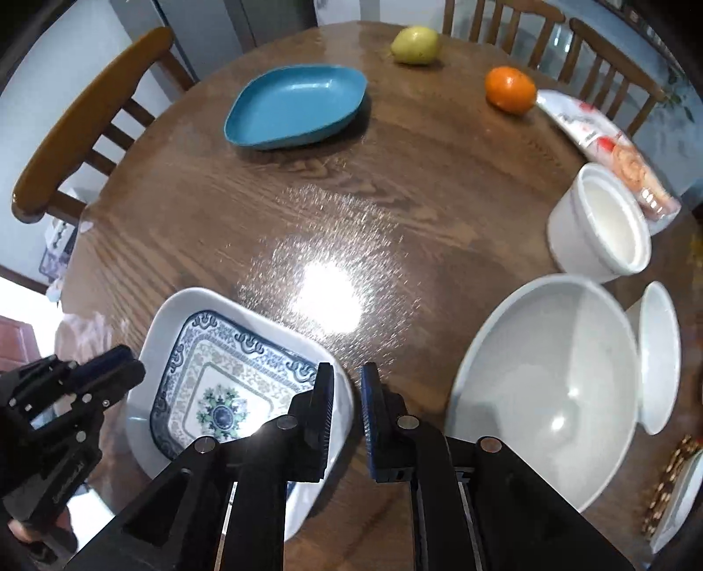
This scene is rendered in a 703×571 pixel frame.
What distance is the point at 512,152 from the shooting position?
19.4 cm

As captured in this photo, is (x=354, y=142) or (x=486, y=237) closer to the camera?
(x=486, y=237)

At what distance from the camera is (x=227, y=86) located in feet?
0.848

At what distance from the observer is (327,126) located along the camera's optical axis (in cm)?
17.7

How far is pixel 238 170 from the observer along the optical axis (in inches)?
8.20

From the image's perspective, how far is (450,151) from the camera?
197mm

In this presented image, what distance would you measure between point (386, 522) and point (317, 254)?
0.623 ft

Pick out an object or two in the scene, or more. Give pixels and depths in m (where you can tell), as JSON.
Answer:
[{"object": "blue plate", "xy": [298, 106], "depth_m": 0.220}, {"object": "large white bowl", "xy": [545, 386], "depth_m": 0.139}, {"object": "white cup-like bowl", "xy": [601, 224]}, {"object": "small white dish", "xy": [658, 351]}]

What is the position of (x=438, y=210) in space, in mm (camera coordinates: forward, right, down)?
(183, 65, -66)

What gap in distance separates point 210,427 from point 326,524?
102mm

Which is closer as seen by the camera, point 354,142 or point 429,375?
point 429,375

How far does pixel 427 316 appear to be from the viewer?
16.5 centimetres

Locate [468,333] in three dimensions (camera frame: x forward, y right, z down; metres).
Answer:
(0.160, 0.076, 0.021)

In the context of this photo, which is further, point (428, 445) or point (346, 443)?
point (346, 443)

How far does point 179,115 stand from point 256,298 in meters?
0.319

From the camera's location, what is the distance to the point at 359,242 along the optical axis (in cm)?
18.1

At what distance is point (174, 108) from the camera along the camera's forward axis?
264 mm

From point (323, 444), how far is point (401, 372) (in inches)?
3.67
